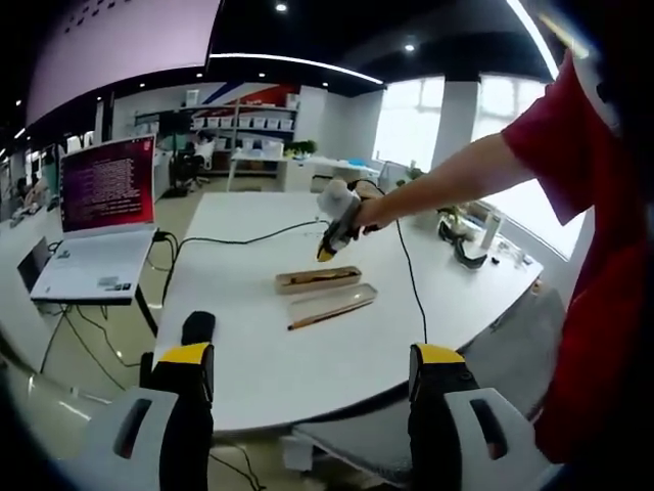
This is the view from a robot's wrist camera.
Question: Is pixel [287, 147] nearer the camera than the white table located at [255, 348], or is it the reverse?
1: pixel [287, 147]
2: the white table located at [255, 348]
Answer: 2: the white table located at [255, 348]

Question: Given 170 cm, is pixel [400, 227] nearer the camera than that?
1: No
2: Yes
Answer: 2: Yes

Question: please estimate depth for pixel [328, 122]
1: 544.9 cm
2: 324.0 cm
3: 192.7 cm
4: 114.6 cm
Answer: 1: 544.9 cm

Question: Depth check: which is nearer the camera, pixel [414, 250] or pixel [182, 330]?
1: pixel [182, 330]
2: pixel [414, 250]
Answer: 1: pixel [182, 330]

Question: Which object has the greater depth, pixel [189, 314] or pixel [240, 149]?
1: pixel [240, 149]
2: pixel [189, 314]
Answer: 1: pixel [240, 149]

